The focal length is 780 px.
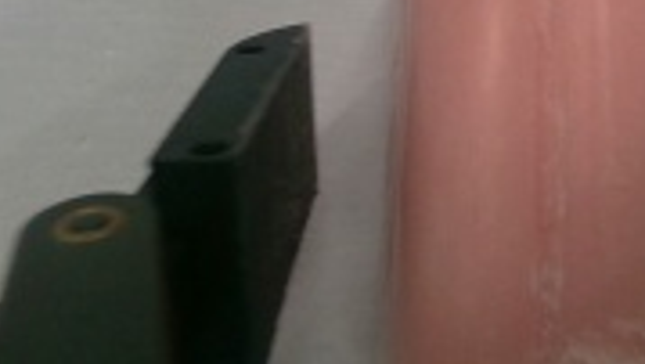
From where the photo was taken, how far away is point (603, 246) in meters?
0.068

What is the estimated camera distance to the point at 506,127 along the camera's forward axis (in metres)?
0.072

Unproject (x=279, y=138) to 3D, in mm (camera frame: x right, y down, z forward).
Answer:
(-4, -5, 89)

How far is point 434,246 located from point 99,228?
31mm

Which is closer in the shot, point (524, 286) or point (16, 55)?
point (524, 286)

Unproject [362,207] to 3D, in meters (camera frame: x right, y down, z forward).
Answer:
(0.007, 0.004, 0.122)

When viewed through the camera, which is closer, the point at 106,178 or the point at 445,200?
the point at 445,200

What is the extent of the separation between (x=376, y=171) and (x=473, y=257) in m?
0.053

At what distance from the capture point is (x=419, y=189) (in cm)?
7.6

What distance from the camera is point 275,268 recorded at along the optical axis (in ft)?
0.293

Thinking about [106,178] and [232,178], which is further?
[106,178]

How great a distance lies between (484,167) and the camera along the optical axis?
7.2 cm

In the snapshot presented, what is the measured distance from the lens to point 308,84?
0.103m

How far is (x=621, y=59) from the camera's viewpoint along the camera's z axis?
0.072m

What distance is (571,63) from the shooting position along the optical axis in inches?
2.84

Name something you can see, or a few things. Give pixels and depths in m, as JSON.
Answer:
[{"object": "sausage", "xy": [542, 124], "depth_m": 0.071}]

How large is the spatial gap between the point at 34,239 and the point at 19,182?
54mm
